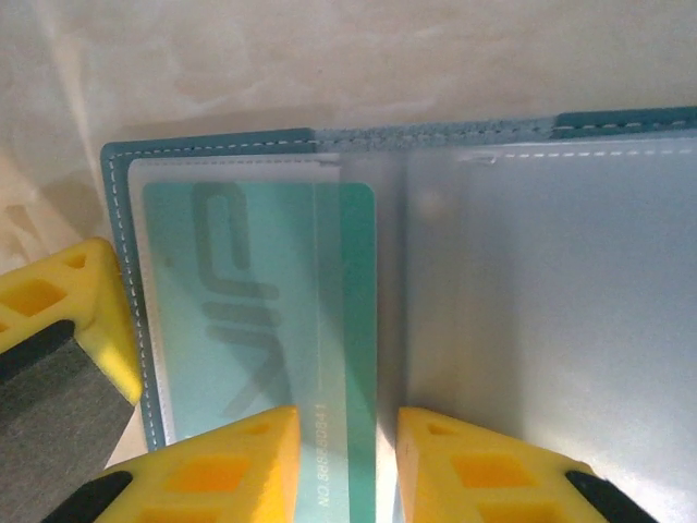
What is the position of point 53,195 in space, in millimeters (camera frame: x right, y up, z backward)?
(-84, 20, -121)

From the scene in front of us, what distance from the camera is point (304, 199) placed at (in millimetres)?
89

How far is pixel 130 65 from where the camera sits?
0.10 meters

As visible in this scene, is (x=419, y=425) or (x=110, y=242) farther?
(x=110, y=242)

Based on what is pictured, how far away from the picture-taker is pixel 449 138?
81 mm

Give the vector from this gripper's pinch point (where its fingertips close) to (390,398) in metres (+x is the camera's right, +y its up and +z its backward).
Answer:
(0.009, 0.006, -0.001)

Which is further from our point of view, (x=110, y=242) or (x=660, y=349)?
(x=110, y=242)

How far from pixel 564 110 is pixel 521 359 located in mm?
46

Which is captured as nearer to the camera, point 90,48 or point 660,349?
point 660,349

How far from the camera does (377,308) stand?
3.63 inches

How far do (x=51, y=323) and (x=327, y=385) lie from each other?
2.23 inches

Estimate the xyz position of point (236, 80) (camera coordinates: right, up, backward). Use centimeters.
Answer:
(-2.5, 4.1, -9.4)

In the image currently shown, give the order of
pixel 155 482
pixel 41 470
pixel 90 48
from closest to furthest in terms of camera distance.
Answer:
pixel 155 482 → pixel 41 470 → pixel 90 48

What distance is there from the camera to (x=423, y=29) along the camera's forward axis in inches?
3.09

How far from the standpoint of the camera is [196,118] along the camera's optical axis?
99 mm

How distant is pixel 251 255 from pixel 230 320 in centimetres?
1.7

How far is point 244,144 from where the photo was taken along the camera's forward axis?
0.312 feet

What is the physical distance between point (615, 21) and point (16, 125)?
14.7 centimetres

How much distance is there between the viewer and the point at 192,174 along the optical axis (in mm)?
98

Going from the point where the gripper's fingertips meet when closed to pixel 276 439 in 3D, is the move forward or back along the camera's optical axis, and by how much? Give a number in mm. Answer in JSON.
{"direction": "back", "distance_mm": 19}

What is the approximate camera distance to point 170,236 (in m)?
0.10

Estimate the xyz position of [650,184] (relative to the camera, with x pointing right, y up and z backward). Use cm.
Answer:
(5.0, 1.4, -7.1)

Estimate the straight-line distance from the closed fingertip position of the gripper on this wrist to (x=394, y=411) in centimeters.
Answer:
1.0

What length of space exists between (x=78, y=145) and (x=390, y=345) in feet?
0.32

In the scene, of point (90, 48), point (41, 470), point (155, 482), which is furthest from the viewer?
point (90, 48)

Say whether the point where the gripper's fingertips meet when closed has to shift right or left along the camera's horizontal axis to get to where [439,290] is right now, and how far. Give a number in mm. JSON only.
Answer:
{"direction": "right", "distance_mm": 18}
